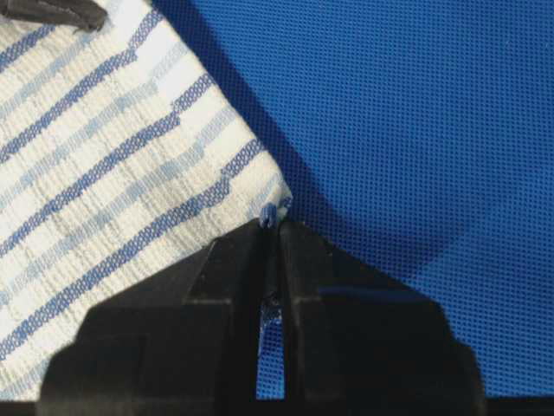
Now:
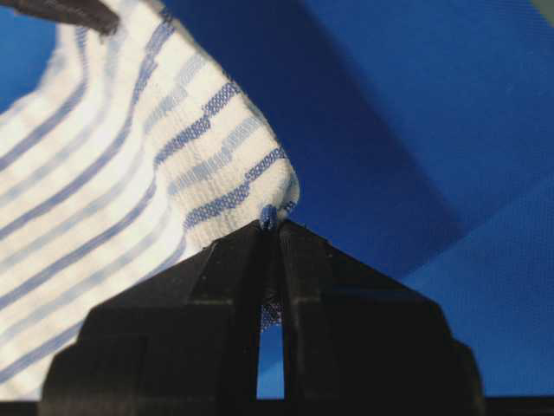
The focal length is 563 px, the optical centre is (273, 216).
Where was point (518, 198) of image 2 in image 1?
[527, 186]
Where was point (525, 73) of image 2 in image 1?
[526, 20]
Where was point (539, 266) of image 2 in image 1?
out of view
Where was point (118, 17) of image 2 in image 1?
moved
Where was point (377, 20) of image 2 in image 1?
out of view
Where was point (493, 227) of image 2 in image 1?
[497, 227]
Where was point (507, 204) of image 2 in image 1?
[513, 196]
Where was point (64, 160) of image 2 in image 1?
out of view
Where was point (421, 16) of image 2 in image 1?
out of view
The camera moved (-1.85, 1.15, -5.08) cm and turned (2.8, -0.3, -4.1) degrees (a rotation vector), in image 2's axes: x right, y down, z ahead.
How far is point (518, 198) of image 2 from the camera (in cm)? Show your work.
In image 1: (527, 186)
Lens distortion: small
Corrected for the turn = (527, 186) rotated by (-2.8, 0.3, 4.1) degrees = (531, 232)
Parallax in y = 232 - 198 = 34 px
Pixels from centre = 232 - 216 = 16 px
Depth = (focal length * move down - pixels from centre * move ahead) / parallax = (563 * 1.15 - 16 * (-5.08)) / 34 = (647.45 - (-81.28)) / 34 = 728.73 / 34 = 21.4 cm
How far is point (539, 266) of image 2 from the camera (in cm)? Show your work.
In image 1: out of view, so can't triangulate
Depth ~ 20.9 cm
